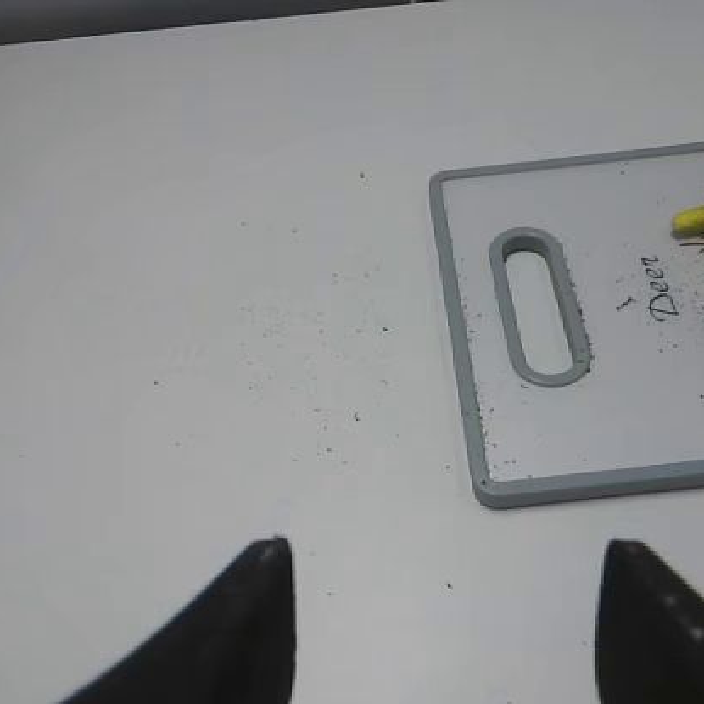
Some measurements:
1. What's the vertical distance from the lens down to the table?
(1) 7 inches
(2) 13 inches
2
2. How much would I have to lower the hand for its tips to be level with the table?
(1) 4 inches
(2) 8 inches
2
